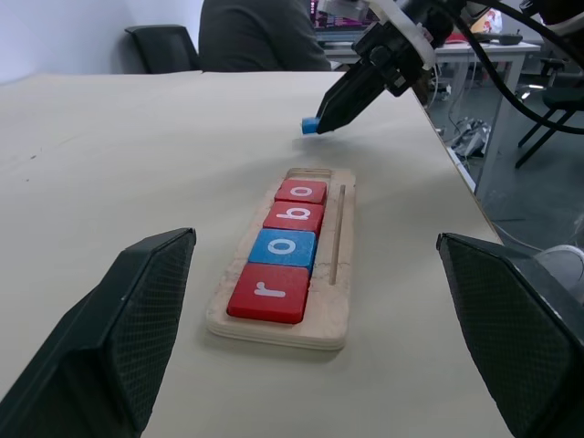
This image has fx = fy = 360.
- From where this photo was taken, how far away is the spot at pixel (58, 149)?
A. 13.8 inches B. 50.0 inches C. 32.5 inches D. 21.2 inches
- A.
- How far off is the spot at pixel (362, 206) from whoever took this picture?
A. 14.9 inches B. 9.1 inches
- B.
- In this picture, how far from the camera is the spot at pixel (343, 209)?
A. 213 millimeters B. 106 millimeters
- A.
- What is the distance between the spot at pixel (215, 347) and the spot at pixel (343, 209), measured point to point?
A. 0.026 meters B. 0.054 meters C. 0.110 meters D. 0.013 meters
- C.
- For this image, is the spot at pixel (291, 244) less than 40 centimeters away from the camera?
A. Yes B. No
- A.
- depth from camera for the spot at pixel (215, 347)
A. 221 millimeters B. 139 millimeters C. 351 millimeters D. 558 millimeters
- B.
